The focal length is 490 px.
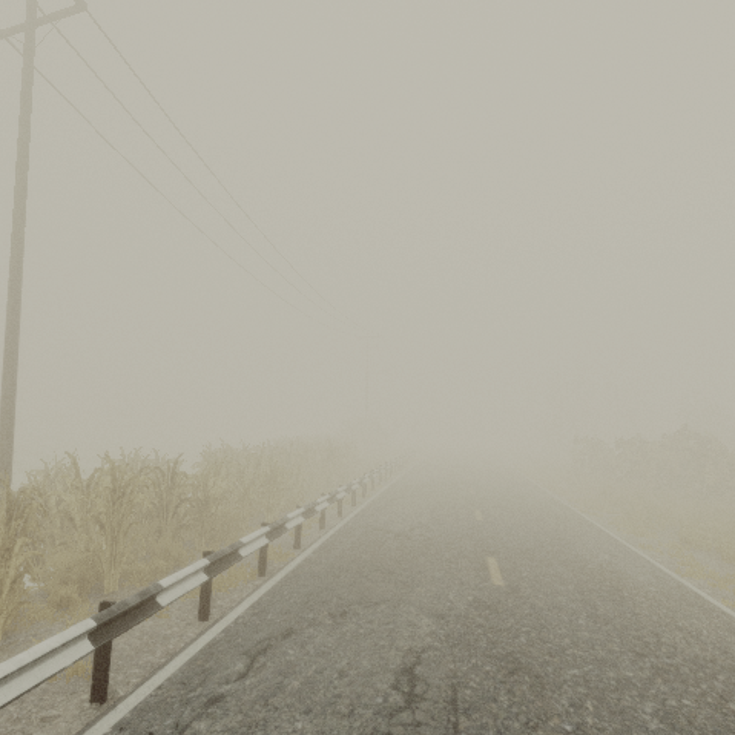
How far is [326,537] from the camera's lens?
11046 mm

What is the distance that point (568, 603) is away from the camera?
7183 millimetres

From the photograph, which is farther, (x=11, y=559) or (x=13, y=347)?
(x=13, y=347)

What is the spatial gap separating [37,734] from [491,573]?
6.73m

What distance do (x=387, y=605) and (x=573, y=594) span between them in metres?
3.14

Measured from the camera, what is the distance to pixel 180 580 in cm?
536

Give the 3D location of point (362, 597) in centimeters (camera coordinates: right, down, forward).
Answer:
(-6, 344, 708)

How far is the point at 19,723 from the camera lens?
165 inches

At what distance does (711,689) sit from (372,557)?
18.5ft

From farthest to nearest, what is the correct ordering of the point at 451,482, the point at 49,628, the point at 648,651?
the point at 451,482, the point at 49,628, the point at 648,651

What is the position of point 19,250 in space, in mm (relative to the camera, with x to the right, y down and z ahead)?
(-7740, -2517, 11183)

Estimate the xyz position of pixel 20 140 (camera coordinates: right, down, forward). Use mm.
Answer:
(-7849, -5066, 11513)

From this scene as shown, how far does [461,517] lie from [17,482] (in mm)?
17876

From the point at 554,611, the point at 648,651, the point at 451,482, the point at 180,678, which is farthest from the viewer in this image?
the point at 451,482

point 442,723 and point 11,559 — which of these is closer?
point 442,723

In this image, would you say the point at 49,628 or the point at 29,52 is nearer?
the point at 49,628

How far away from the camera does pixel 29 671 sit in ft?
11.6

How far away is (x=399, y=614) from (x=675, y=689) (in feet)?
10.4

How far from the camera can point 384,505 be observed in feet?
51.6

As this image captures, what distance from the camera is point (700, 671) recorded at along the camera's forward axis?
209 inches

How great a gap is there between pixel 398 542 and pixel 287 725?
22.4 ft

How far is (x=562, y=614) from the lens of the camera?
6.72m
